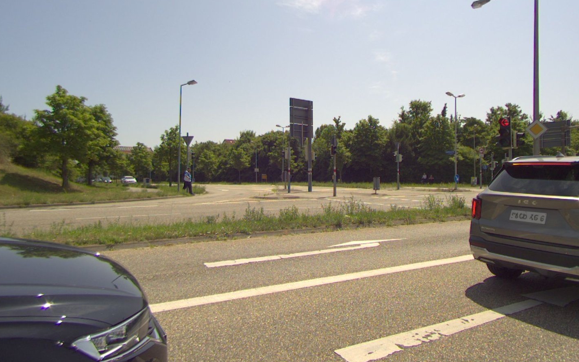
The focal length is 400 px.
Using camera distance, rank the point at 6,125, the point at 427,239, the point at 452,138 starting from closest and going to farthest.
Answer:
the point at 427,239
the point at 6,125
the point at 452,138

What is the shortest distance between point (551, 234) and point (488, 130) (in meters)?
59.2

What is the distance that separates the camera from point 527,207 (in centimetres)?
474

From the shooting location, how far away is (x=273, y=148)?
6638cm

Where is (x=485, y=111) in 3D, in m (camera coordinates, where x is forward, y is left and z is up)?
(67.25, -32.80, 11.22)

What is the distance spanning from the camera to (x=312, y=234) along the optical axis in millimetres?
8948

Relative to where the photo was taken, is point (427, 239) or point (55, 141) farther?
point (55, 141)

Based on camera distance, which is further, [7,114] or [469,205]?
[7,114]

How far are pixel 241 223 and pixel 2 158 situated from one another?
1154 inches

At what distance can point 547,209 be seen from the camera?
453 centimetres

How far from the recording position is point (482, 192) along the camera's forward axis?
5.05m

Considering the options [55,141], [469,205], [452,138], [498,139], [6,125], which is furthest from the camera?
[452,138]

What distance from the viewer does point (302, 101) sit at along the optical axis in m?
30.3

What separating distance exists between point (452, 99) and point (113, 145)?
101 feet

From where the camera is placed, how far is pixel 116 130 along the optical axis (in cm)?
3926

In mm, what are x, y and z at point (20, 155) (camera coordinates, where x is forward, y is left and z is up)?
(32550, 22159, 1996)

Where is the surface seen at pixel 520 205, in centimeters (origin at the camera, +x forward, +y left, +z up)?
(479, -273, -28)

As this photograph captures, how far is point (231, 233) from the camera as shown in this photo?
28.2ft

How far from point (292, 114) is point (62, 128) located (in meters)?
16.0

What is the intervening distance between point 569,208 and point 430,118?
188 feet

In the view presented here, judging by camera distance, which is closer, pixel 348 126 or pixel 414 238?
pixel 414 238

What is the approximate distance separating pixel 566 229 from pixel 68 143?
1186 inches

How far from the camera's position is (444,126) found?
56.5 metres
